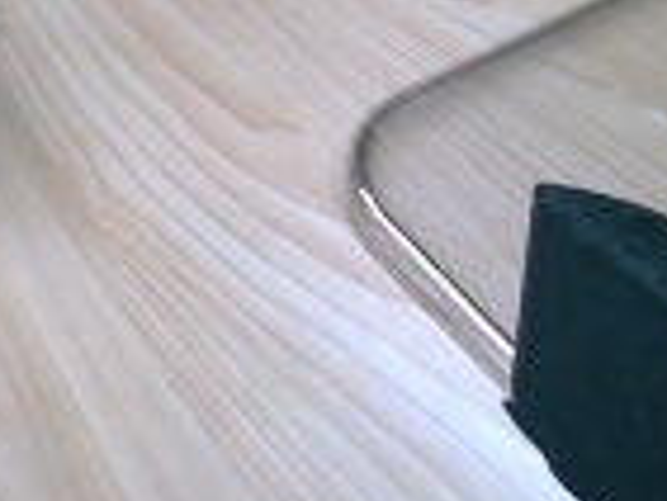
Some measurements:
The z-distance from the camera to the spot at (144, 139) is 341 millimetres.
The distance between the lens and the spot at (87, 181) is 328 millimetres.
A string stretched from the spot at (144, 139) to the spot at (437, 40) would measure 111 millimetres.
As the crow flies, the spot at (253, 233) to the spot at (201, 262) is 19 millimetres.
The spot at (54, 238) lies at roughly 312 millimetres from the camera.
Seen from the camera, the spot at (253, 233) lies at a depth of 316 millimetres.
